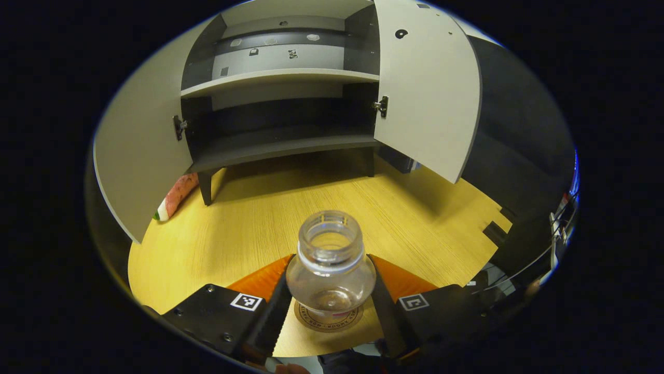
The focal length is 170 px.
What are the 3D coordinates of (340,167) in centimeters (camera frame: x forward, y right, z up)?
(44.4, 2.5, 6.7)

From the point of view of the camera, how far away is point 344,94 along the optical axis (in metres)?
0.49

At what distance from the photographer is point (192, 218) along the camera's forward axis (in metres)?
0.26

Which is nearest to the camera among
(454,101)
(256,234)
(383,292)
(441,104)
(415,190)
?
(383,292)

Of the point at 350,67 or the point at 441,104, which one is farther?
the point at 350,67

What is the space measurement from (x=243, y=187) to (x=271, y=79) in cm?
30.3

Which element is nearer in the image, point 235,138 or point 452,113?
point 452,113

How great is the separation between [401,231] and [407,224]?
25 millimetres

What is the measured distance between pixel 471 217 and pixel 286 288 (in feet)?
1.31

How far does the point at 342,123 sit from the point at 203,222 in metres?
0.49

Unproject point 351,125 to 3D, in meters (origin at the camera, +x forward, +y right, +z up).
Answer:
(0.468, 0.063, 0.220)

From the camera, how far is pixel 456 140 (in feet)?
0.57

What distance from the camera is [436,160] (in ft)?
0.72

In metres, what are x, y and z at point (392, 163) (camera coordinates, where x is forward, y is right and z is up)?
(0.463, 0.183, 0.085)

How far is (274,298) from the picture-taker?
0.07 m

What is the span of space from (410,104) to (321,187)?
268mm

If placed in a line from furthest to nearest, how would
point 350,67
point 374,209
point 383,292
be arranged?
1. point 350,67
2. point 374,209
3. point 383,292

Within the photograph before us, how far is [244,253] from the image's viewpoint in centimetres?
21.4

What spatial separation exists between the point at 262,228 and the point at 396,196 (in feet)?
0.92

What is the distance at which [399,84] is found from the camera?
24.2cm

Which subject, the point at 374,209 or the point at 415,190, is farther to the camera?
the point at 415,190

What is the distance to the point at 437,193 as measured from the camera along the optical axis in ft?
1.15

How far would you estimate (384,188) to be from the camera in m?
0.37
